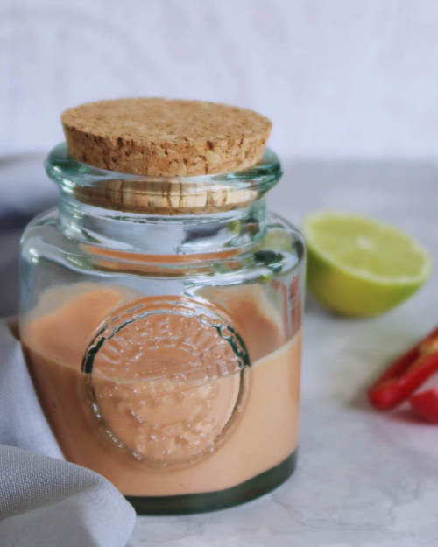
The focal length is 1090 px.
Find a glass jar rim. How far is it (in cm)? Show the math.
Pixel: (162, 186)
Edges: (50, 178), (274, 185)
Size in the image = sqrt((274 - 50)^2 + (185 - 178)^2) = 224 px
True size: about 6.3 cm
Depth = focal length * true size / size in the image = 1090 * 6.3 / 224 = 30.7 cm
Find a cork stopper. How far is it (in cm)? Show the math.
Pixel: (165, 136)
Edges: (65, 133), (266, 140)
Size in the image = sqrt((266 - 65)^2 + (140 - 133)^2) = 201 px
True size: about 5.7 cm
Depth = focal length * true size / size in the image = 1090 * 5.7 / 201 = 30.9 cm
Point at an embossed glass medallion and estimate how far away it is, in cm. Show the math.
Pixel: (166, 379)
Edges: (161, 466), (170, 297)
Size in the image = sqrt((170 - 161)^2 + (466 - 297)^2) = 169 px
True size: about 5.0 cm
Depth = focal length * true size / size in the image = 1090 * 5.0 / 169 = 32.2 cm
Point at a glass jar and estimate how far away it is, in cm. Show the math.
Pixel: (167, 331)
Edges: (128, 176), (209, 509)
Size in the image = sqrt((209 - 128)^2 + (509 - 176)^2) = 343 px
True size: about 10.1 cm
Depth = focal length * true size / size in the image = 1090 * 10.1 / 343 = 32.1 cm
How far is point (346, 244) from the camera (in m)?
0.50
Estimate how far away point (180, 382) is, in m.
0.32
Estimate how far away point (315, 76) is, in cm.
55.3
